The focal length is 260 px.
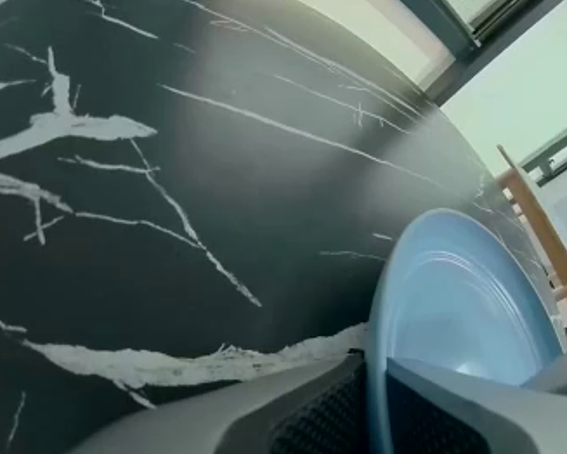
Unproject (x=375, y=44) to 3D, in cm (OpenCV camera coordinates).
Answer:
(27.5, -63.7, 75.3)

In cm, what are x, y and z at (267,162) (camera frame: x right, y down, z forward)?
(-1.0, -3.7, 15.3)

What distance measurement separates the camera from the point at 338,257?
138 millimetres

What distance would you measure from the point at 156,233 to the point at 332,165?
12.1 centimetres

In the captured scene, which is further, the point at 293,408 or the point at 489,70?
the point at 489,70

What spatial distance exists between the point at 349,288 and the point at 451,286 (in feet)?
0.277

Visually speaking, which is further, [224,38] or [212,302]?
[224,38]

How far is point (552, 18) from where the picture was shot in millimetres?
524

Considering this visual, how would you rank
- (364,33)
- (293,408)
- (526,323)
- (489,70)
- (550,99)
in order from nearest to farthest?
(293,408)
(526,323)
(364,33)
(489,70)
(550,99)

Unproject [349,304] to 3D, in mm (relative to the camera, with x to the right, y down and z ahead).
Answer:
(32, 39, 125)

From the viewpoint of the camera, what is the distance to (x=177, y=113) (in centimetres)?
14.2

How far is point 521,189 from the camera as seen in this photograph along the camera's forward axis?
783 millimetres

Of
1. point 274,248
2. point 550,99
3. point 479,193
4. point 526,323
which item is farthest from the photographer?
point 550,99

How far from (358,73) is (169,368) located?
1.257ft

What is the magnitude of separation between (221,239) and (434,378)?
0.100 metres

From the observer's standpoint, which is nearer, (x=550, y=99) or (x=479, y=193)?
(x=479, y=193)

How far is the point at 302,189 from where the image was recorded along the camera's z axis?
6.02 inches

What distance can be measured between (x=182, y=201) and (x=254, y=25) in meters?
0.248

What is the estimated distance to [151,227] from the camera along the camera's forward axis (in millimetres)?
105

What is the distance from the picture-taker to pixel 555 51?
0.661m

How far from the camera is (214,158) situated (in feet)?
0.450

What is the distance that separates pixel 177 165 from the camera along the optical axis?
0.410 ft

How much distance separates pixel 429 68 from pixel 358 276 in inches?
42.93
